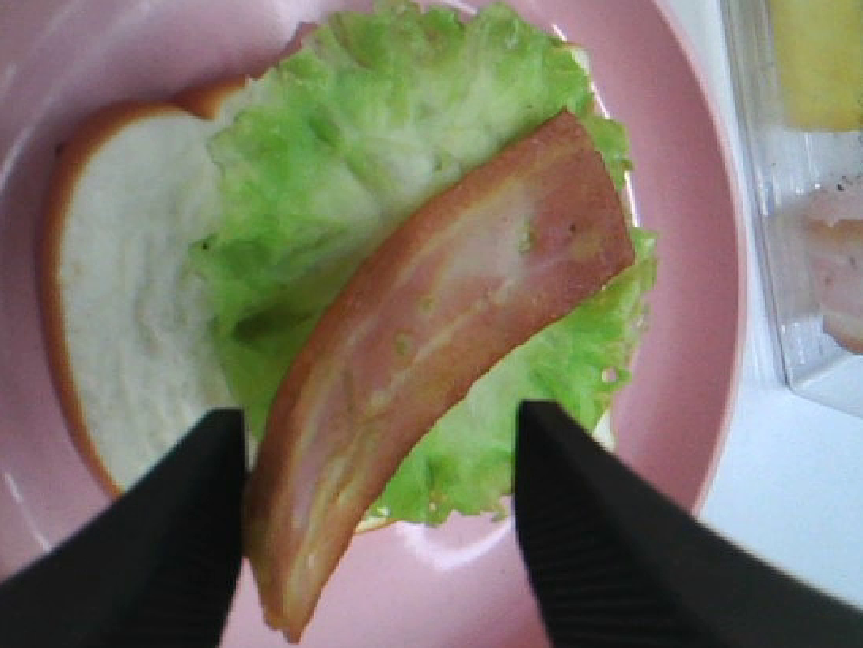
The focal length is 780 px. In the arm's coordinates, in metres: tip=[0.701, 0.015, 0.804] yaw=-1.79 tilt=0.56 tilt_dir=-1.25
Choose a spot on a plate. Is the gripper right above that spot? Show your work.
Plate: pixel (91, 8)
Spot straight below the gripper: (340, 438)
Error right in the image ≈ -0.030 m
Error up in the image ≈ 0.076 m
Image right, in the arm's axes = (cos(yaw), sin(yaw)) = (cos(-1.79), sin(-1.79)) = (-0.217, -0.976)
Image up, in the arm's axes = (-sin(yaw), cos(yaw)) = (0.976, -0.217)
Move = error right × image right + error up × image up = -0.030 × (-0.217, -0.976) + 0.076 × (0.976, -0.217) = (0.081, 0.013) m
Target = tip + move = (0.701, 0.015) + (0.081, 0.013) = (0.782, 0.028) m
Length of the move = √(0.081² + 0.013²) = 0.082 m
Lined up (within 0.02 m)? 0.082 ≥ 0.02, so no
